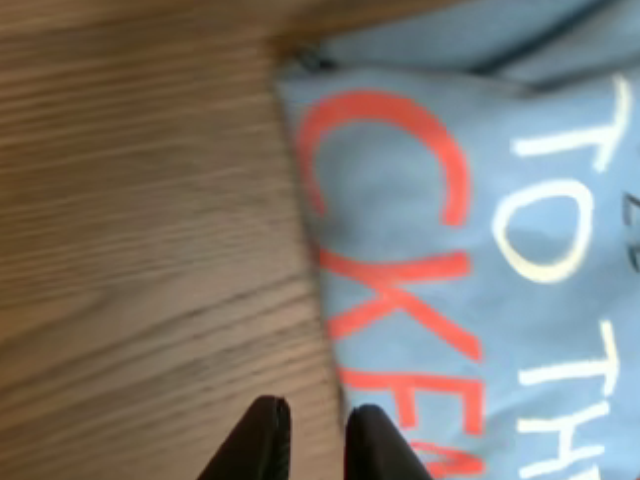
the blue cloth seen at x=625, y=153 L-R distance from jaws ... 90 millimetres to the right
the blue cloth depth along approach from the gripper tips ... 105 millimetres
